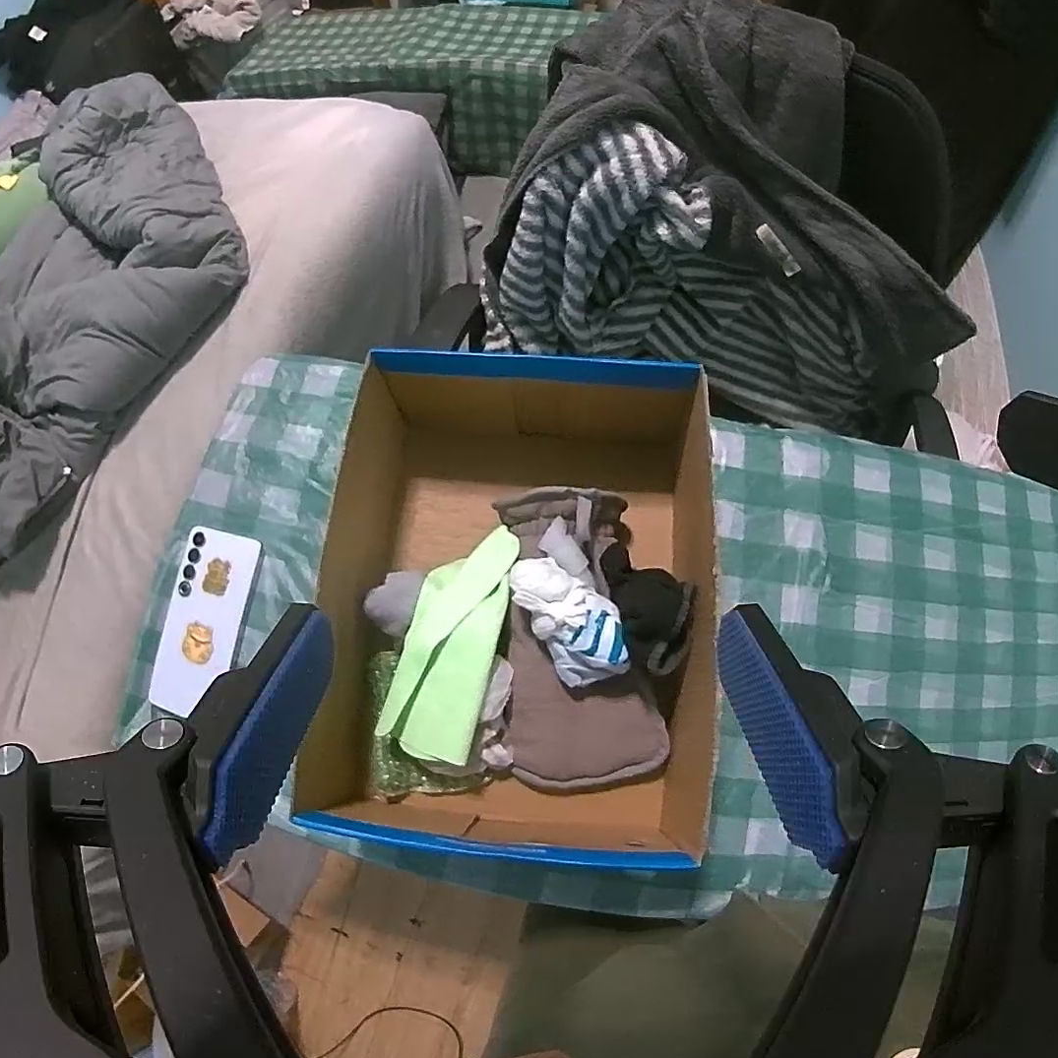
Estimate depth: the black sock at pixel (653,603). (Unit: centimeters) Its depth is about 34.7 centimeters.
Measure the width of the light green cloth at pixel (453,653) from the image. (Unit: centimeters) About 6.0 centimeters across.
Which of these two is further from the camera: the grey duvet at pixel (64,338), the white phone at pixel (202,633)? The more distant is the grey duvet.
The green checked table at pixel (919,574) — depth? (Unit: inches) The camera is 16.5 inches from the green checked table at pixel (919,574).
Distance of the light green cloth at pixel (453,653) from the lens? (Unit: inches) The camera is 14.4 inches from the light green cloth at pixel (453,653).
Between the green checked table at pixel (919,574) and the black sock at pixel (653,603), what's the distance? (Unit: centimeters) Best guess: 26.3 centimeters.
